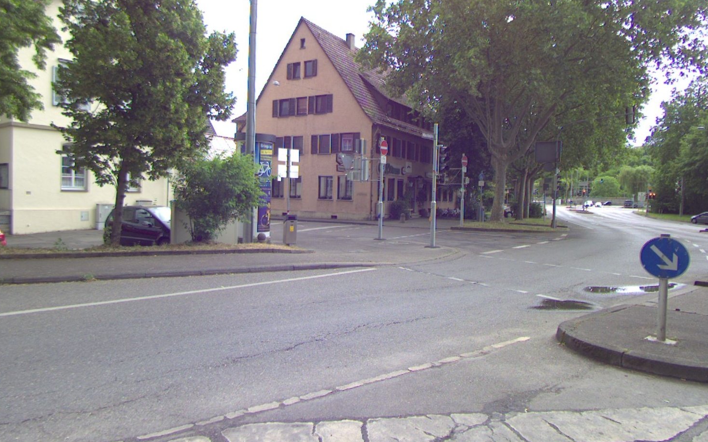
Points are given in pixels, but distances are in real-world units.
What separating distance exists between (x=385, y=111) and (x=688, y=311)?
33765 mm

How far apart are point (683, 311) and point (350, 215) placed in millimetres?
27218

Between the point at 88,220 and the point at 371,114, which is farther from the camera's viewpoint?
the point at 371,114

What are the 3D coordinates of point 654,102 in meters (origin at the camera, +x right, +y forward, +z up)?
(47.90, 78.96, 18.33)

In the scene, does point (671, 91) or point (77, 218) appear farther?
point (671, 91)

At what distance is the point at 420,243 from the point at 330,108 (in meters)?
19.7

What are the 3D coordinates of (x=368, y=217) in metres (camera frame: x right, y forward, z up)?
(0.92, 31.43, 0.22)

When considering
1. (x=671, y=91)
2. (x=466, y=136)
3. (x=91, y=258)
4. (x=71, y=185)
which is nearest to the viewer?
(x=91, y=258)

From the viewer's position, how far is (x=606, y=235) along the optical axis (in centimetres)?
2298

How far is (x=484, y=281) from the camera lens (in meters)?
9.35

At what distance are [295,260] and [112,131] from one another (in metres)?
4.56

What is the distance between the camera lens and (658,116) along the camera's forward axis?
3194 inches

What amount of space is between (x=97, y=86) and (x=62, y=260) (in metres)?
4.15

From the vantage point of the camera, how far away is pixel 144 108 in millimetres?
9781

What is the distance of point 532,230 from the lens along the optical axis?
25380 mm

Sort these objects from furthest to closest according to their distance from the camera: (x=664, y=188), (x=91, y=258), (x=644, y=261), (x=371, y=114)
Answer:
(x=664, y=188) → (x=371, y=114) → (x=91, y=258) → (x=644, y=261)

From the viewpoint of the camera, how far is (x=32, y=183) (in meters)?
19.9

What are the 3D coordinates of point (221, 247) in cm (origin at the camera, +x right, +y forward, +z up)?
(-320, 1124, -61)

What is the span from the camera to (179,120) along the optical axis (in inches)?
411

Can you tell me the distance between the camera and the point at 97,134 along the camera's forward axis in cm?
969

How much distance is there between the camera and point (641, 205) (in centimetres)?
7832

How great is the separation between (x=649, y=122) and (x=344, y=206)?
70905mm

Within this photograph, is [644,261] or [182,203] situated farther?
[182,203]
